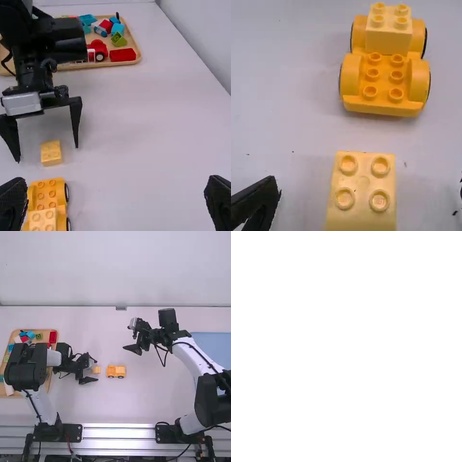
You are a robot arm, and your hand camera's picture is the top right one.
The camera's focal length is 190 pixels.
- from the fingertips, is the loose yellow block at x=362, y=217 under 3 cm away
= Yes.
